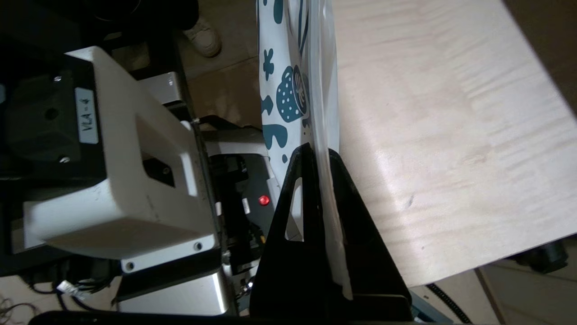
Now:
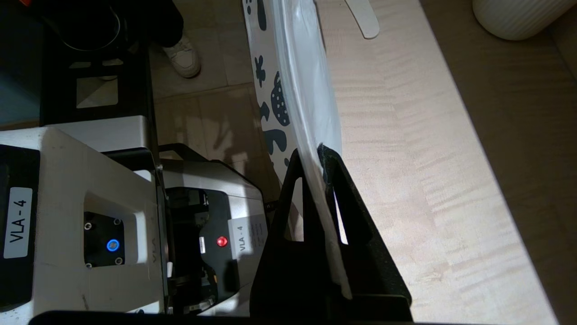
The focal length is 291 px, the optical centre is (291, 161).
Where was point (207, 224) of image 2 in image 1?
[247, 187]
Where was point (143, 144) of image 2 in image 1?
[179, 97]
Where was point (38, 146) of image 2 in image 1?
[90, 58]
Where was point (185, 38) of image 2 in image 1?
[202, 18]
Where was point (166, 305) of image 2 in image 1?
[220, 240]
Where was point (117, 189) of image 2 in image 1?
[161, 124]
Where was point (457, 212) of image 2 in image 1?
[495, 95]
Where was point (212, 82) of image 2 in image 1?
[234, 57]
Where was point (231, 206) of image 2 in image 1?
[268, 166]
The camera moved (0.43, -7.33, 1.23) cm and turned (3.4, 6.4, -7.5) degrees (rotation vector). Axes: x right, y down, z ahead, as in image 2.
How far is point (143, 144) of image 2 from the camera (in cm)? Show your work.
Match in image 1: (179, 97)
Lens distortion: small
Without the rotation = (179, 97) rotated by (-3.4, -6.4, 7.5) degrees = (150, 95)
Disparity in y = 95 - 144 = -49 px
Pixels from centre = 95 - 161 = -66 px
Depth = (focal length * move down - pixels from centre * move ahead) / disparity = (291 * (-7.33) - (-66) * 1.23) / (-49) = (-2133.03 - (-81.18)) / (-49) = -2051.85 / (-49) = 41.9 cm
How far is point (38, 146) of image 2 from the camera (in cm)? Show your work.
Match in image 1: (90, 58)
Lens distortion: small
Without the rotation = (90, 58) rotated by (-3.4, -6.4, 7.5) degrees = (59, 40)
Disparity in y = 40 - 146 = -106 px
Pixels from centre = 40 - 161 = -121 px
Depth = (focal length * move down - pixels from centre * move ahead) / disparity = (291 * (-7.33) - (-121) * 1.23) / (-106) = (-2133.03 - (-148.83)) / (-106) = -1984.2 / (-106) = 18.7 cm
